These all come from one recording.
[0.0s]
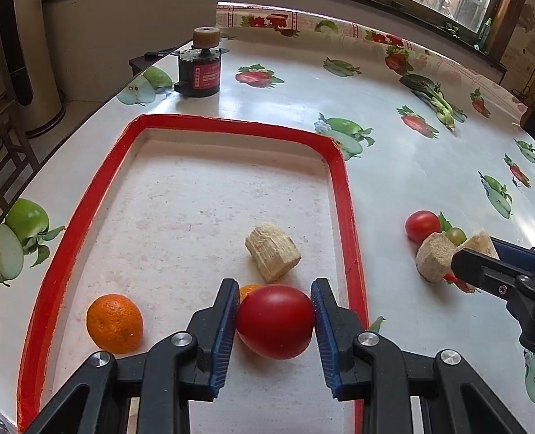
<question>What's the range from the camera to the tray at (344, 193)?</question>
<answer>The tray at (344, 193) sits about 0.230m away.</answer>
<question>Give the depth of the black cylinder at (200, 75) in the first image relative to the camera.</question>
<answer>Approximately 0.314m.</answer>
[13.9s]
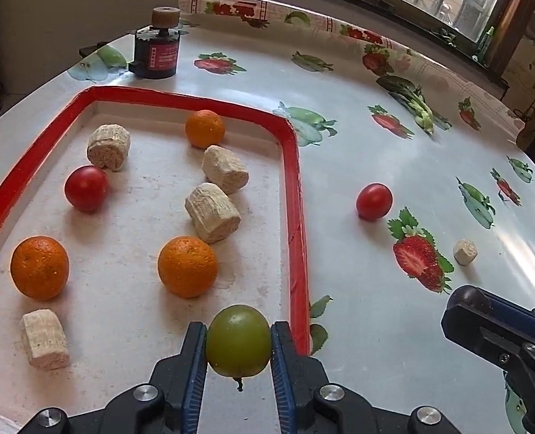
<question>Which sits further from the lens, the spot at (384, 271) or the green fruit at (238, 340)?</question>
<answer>The farther one is the spot at (384, 271).</answer>
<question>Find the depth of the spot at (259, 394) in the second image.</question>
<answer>Around 0.157m.</answer>
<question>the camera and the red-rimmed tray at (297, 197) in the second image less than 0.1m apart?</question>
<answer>No.</answer>
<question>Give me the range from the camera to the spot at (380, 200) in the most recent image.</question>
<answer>Looks like 0.268m.</answer>
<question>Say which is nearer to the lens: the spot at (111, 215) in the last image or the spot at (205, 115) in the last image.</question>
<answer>Should be the spot at (111, 215) in the last image.</answer>
